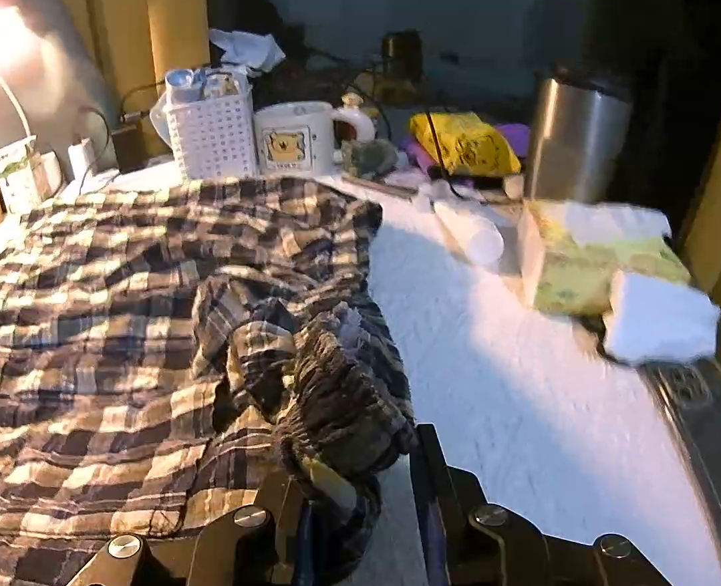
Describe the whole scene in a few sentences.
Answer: A crumpled plaid garment lies across a white surface, with black gripper jaws at its near edge. Along the back are a white basket, a mug, a yellow packet and a tall metallic tumbler. A tissue box and a folded white item sit on the right.
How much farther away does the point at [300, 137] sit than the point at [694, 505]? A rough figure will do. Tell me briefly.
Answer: The point at [300, 137] is farther by 30 cm.
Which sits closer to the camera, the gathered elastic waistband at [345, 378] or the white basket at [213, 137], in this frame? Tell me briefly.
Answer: The gathered elastic waistband is the nearer one.
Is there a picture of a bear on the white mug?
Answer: Yes, there is.
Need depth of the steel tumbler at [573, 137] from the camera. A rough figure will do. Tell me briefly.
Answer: The steel tumbler at [573, 137] sits about 28 cm away.
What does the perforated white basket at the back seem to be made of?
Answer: Plastic
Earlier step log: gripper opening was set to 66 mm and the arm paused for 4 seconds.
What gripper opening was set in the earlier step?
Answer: The gripper opening was set to 66 mm.
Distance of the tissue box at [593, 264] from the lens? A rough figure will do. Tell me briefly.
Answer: It's 24 cm away.
